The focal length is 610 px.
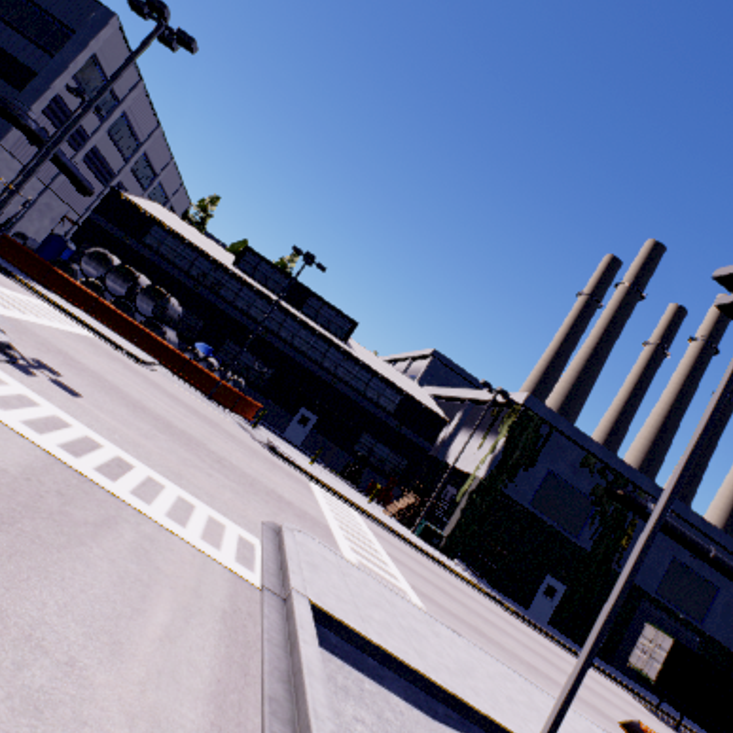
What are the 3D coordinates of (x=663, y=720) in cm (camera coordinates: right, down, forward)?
(1483, 1729, 3201)

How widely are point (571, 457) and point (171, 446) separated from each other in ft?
94.4

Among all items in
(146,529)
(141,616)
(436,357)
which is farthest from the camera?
(436,357)

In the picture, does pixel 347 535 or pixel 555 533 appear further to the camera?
pixel 555 533

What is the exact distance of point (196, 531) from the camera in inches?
428

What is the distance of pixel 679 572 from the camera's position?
39.8 m

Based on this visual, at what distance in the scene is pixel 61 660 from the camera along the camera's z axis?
5.29m

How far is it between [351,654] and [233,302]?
35.9m

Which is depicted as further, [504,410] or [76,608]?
[504,410]

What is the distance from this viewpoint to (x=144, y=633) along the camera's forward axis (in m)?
6.55

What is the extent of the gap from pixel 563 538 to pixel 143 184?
4615cm

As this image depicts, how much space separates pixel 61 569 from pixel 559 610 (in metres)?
37.1

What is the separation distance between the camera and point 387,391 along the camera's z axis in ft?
151

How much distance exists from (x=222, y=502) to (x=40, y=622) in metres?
8.58

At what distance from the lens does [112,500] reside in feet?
31.4

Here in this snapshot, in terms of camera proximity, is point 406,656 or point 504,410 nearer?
point 406,656

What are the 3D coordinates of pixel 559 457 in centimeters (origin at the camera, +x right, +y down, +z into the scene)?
(1212, 542, 3844)

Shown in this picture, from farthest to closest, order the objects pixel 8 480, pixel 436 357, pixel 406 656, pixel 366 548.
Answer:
pixel 436 357, pixel 366 548, pixel 406 656, pixel 8 480

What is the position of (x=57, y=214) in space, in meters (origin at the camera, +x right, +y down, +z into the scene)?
(-22.97, -11.53, 44.75)

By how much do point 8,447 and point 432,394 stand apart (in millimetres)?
49088

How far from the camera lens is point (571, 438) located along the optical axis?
124 ft

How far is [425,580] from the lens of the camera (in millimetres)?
23659

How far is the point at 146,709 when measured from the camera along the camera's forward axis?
17.8 ft
